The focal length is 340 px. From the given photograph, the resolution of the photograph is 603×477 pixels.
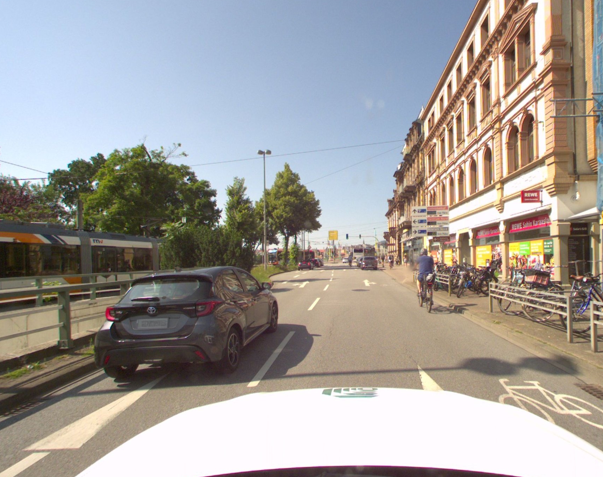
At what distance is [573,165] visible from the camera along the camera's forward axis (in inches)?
473

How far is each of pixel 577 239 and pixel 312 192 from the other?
3520 cm

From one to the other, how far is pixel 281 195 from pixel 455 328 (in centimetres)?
3773

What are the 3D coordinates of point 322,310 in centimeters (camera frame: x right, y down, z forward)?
(63, 200, 945)

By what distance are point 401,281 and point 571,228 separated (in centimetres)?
996

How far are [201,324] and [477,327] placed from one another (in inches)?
219

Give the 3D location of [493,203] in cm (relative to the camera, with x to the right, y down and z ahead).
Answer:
(1049, -189, 1754)

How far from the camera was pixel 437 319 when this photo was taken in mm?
7745

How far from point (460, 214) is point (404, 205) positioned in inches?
1073

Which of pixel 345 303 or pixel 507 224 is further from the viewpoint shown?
pixel 507 224

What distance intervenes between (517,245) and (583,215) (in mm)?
5142

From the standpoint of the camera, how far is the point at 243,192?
24.3 m

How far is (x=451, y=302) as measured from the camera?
986cm

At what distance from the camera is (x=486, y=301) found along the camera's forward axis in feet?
31.9

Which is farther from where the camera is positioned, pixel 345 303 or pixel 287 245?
pixel 287 245

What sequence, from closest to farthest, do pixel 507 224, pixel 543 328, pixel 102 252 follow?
pixel 543 328, pixel 507 224, pixel 102 252

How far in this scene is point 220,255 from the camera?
1651cm

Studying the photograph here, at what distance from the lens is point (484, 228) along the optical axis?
64.3ft

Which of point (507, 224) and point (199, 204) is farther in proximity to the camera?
point (199, 204)

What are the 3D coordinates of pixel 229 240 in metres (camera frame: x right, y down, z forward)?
(-3.40, 0.15, 17.17)

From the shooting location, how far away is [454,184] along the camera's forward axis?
2463 cm

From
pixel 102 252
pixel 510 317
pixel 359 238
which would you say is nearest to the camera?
pixel 510 317

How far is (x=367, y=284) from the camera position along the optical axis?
59.2 feet
